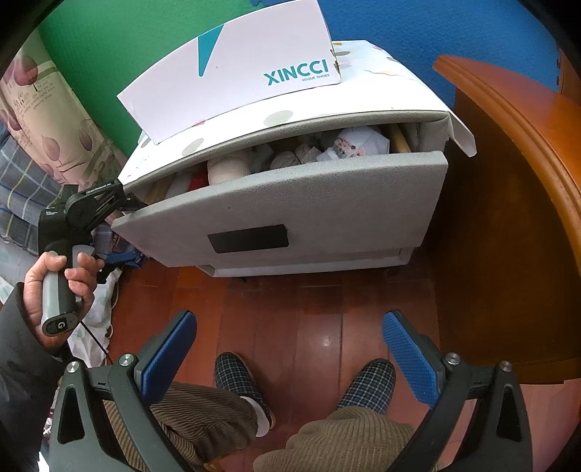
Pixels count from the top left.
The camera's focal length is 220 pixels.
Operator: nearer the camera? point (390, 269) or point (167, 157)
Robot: Point (167, 157) is closer to the camera.
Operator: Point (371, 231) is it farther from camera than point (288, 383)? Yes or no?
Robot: no
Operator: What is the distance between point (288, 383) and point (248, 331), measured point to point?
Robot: Approximately 17.4 cm.
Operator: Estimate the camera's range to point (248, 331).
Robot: Roughly 55.7 cm from the viewpoint.
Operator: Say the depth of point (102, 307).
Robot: Depth: 67.2 cm.
